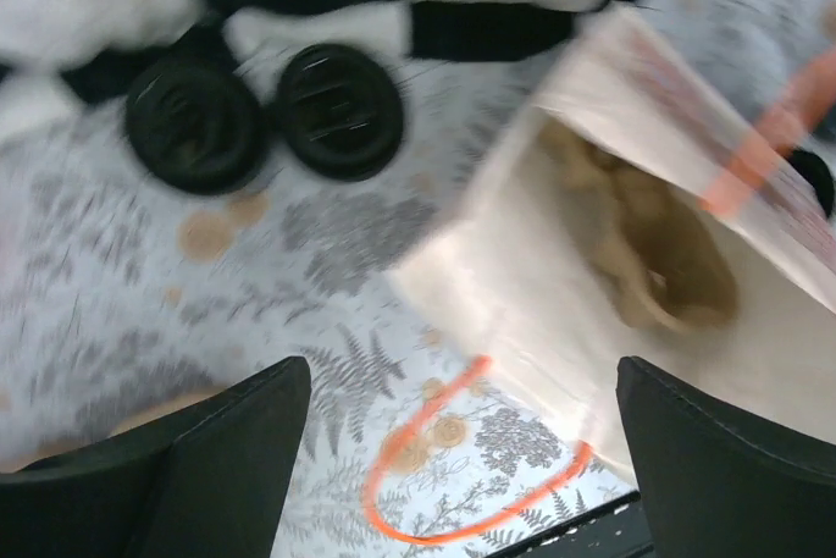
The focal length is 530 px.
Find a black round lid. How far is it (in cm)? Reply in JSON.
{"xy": [339, 101], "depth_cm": 33.1}
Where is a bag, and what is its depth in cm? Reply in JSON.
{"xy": [580, 269], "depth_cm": 35.6}
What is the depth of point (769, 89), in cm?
49.4
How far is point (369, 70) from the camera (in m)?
0.33
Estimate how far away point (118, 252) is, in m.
0.41
